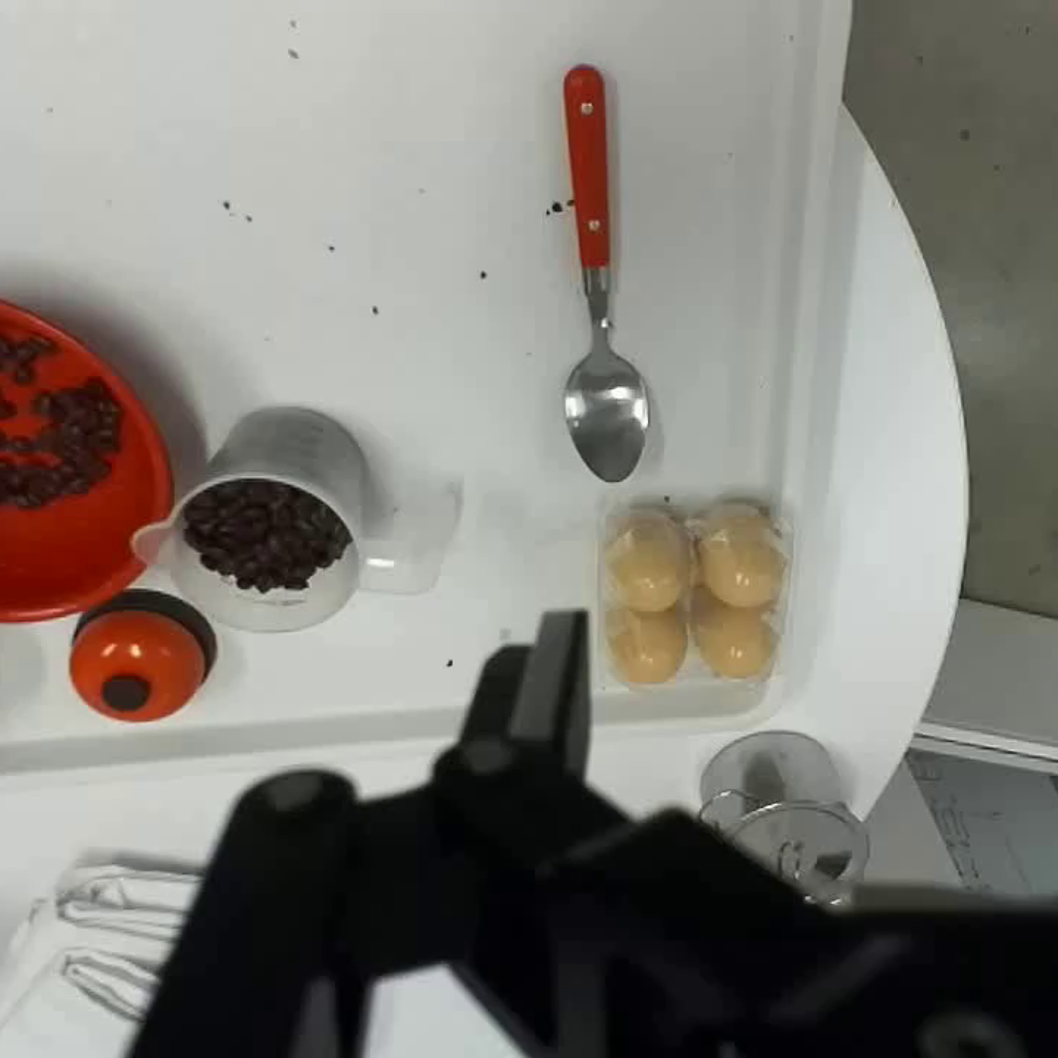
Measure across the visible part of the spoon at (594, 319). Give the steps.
Real size ~ 18.9 cm
Endpoints: (562, 88), (617, 482)
Size in pixels = sqrt((617 - 562)**2 + (482 - 88)**2) = 398 px
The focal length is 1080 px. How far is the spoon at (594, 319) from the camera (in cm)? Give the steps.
Distance from the camera = focal length * real size / size in pixels = 1080 * 18.9 / 398 = 51.3 cm
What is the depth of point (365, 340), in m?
0.511
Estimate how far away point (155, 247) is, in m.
0.477
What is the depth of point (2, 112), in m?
0.444
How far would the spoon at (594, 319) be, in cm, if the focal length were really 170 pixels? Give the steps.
Distance from the camera = focal length * real size / size in pixels = 170 * 18.9 / 398 = 8.1 cm
